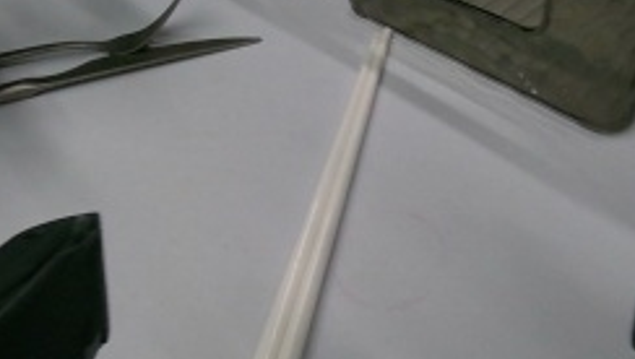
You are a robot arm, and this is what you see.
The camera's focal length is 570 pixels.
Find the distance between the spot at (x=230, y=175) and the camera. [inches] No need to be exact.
Maybe 9in.

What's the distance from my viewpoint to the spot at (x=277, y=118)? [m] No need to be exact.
The spot at (x=277, y=118) sits about 0.25m away.

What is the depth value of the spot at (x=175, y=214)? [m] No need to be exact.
It's about 0.22m away.

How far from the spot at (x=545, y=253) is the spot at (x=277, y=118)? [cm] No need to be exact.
Looks like 12cm.

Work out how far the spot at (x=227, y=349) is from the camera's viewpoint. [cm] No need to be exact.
I'd estimate 18cm.

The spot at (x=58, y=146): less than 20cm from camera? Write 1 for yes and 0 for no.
0

